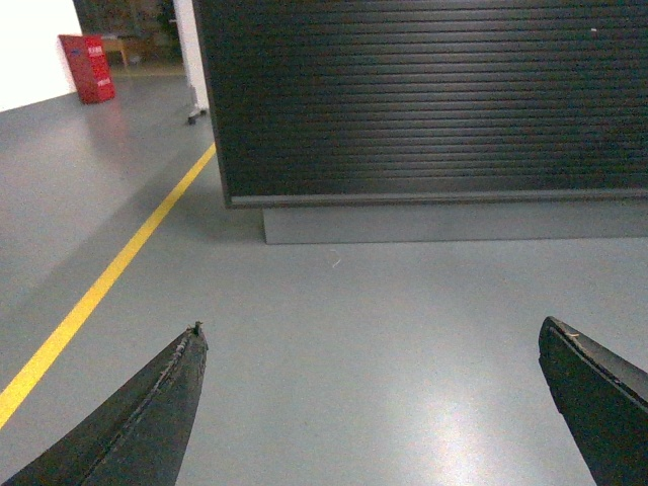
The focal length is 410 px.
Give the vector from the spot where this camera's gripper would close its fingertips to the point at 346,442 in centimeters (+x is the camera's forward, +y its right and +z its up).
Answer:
(59.5, 1.4, -30.4)

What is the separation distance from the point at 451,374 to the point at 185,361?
0.799m

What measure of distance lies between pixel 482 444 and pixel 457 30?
2.850ft

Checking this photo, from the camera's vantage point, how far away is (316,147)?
41.73 inches

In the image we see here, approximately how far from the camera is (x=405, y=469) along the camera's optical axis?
2.154 ft

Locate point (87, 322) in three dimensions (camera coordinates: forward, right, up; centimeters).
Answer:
(95.5, -58.0, -16.5)

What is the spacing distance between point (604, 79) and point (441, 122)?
40.0 cm

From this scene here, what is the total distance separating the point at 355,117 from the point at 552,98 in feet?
1.607

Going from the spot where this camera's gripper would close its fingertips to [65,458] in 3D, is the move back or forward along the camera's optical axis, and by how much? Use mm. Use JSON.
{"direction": "back", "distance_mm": 36}

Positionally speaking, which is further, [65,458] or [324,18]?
[324,18]

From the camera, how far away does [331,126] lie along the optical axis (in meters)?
1.032

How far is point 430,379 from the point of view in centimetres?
80.1

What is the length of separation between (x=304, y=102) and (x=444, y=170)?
410mm

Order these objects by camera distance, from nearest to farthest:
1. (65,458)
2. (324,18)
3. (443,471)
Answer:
1. (65,458)
2. (443,471)
3. (324,18)

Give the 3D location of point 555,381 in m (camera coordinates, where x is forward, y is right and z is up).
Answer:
(0.093, 0.051, -0.030)

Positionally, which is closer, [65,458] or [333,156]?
[65,458]

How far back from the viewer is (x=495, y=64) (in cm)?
96.7

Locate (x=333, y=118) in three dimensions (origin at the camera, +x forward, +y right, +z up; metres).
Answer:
(1.023, 0.001, 0.337)

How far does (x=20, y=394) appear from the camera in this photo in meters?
0.792

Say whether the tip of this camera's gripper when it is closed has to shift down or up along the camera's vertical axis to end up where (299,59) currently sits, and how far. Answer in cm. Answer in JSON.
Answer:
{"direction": "up", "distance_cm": 47.9}

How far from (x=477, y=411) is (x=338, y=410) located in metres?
0.253

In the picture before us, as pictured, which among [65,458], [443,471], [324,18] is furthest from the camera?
[324,18]

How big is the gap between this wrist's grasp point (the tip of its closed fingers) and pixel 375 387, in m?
0.732

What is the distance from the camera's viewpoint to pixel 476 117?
1.029m

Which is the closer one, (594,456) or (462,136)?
(594,456)

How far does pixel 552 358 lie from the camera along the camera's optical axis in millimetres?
94

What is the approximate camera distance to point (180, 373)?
8.5 centimetres
